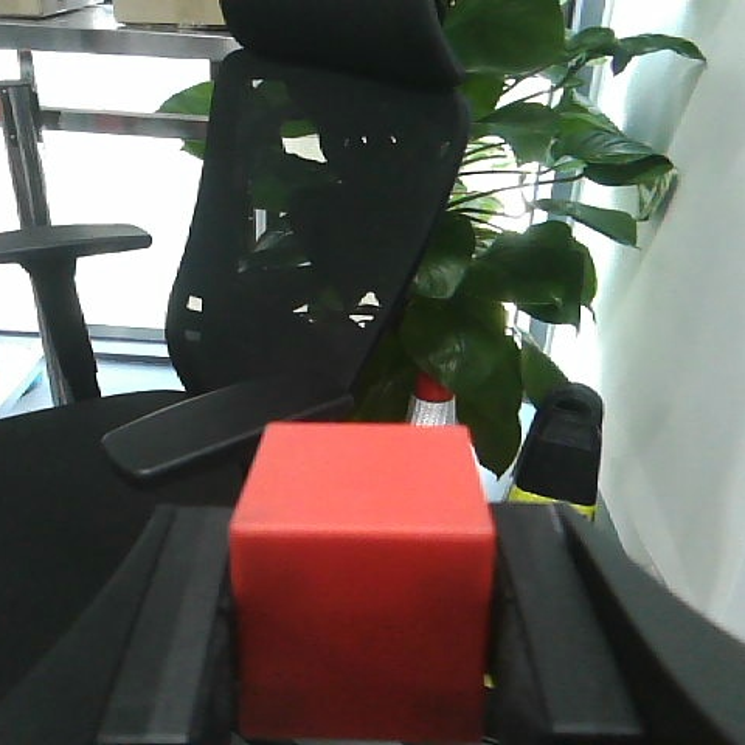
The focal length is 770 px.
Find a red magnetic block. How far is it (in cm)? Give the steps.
Location: (362, 582)
Endpoints: (230, 573), (494, 573)
Apparent size = 494 - 230 = 264 px
Real size ≈ 3.0 cm
Distance = focal length · real size / apparent size = 770 · 3.0 / 264 = 8.8 cm
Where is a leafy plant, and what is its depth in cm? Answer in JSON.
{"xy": [525, 264], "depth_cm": 106.9}
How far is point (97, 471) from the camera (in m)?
0.967
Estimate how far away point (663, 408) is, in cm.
123.5
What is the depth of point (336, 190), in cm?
96.3
